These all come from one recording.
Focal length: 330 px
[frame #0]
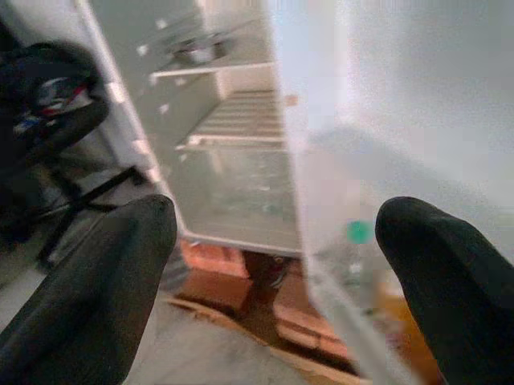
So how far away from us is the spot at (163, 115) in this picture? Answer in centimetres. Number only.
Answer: 73.4
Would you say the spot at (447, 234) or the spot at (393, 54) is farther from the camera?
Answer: spot at (393, 54)
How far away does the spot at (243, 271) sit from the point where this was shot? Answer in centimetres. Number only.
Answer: 94.1
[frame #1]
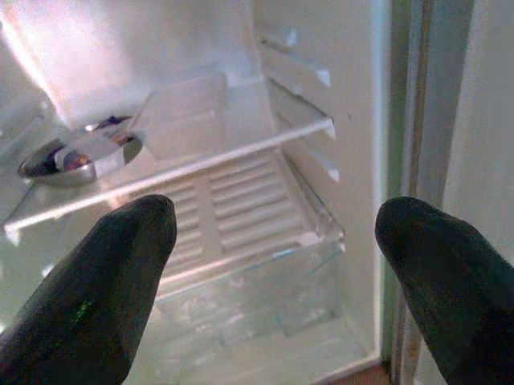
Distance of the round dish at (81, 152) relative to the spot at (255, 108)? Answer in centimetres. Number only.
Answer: 31.7
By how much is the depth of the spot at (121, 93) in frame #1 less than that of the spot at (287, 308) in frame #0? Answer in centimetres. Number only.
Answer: 20.9
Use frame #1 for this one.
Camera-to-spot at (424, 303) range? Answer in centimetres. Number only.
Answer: 8.0
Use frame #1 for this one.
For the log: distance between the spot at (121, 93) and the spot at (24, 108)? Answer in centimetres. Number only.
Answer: 14.1
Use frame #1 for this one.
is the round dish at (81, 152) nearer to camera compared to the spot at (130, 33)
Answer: yes
